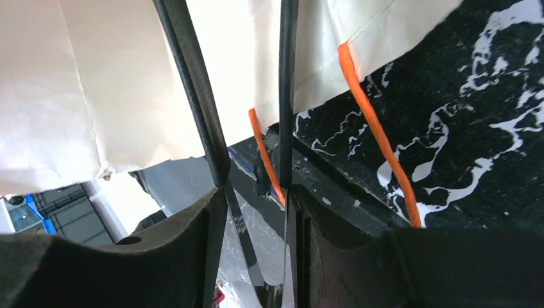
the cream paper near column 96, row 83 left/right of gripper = left
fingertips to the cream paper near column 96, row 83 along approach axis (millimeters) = 43
